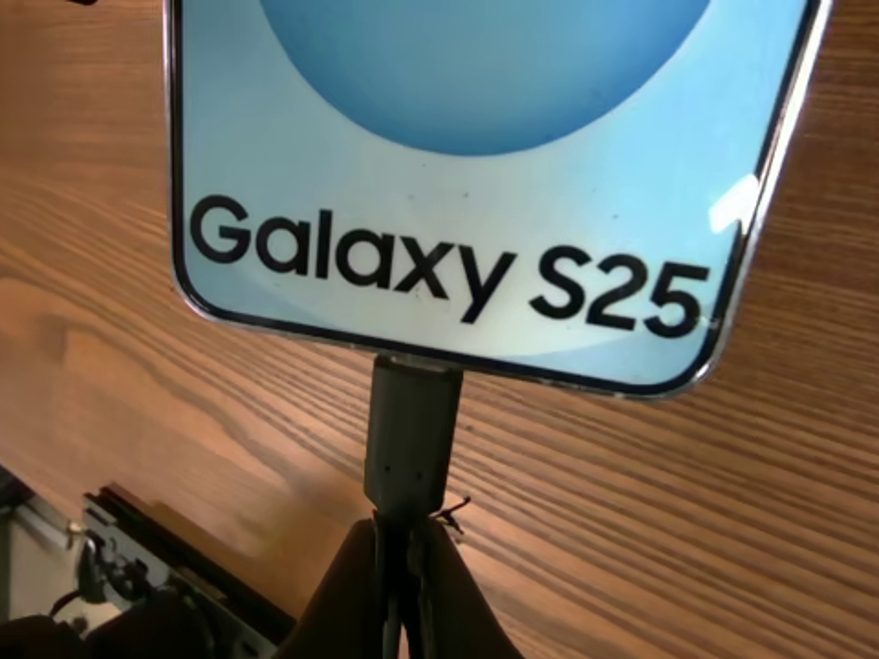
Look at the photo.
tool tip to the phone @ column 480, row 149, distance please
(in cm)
6.3
